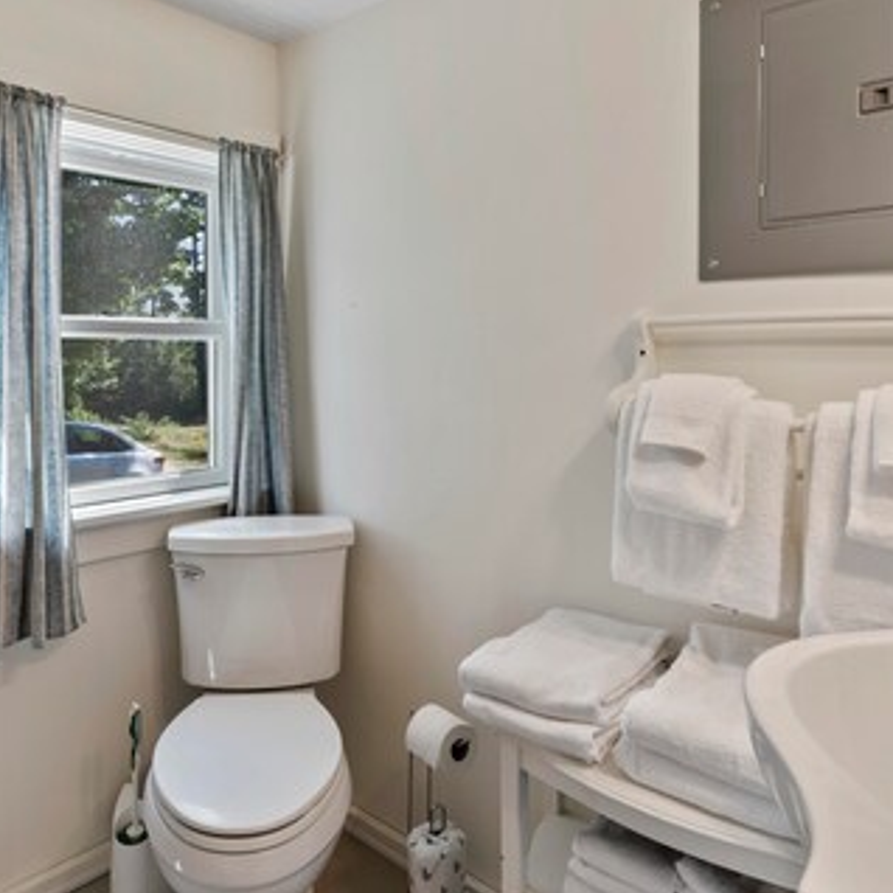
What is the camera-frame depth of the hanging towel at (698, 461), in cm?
124.4
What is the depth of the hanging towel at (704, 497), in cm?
120.8
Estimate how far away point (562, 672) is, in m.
1.30
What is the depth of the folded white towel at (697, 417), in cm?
125.4
